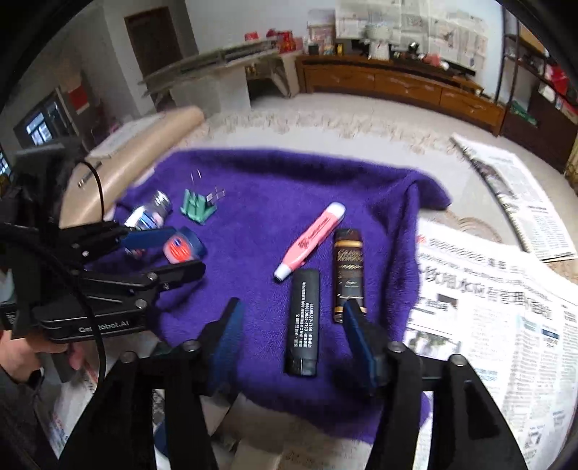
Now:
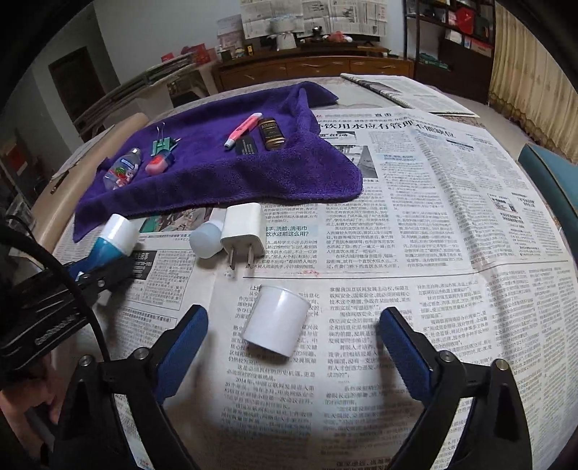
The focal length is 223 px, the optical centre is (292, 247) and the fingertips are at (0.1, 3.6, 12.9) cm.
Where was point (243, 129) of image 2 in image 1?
[309, 247]
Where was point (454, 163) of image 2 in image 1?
[529, 383]
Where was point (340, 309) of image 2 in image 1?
out of view
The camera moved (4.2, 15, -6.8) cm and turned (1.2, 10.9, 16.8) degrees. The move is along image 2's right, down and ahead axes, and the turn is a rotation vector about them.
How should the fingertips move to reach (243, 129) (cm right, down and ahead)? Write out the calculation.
Match in image 1: (309, 247)
Lens distortion: too large to triangulate
Depth: about 24.2 cm
Right of the camera: about -6.1 cm
Down from the camera: about -14.4 cm
From the fingertips = (right, down, depth) - fingertips = (-6.1, -14.4, 24.2) - (0.1, 3.6, 12.9) = (-6.2, -18.0, 11.3) cm
Between the fingers? no
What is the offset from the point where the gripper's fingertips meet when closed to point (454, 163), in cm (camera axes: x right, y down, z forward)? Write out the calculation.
Match in image 1: (529, 383)
Lens distortion: too large to triangulate
Depth: about 18.3 cm
Right of the camera: about 17.6 cm
Down from the camera: about -9.1 cm
From the fingertips = (right, down, depth) - fingertips = (17.6, -9.1, 18.3) - (0.1, 3.6, 12.9) = (17.5, -12.7, 5.4) cm
Between the fingers? no
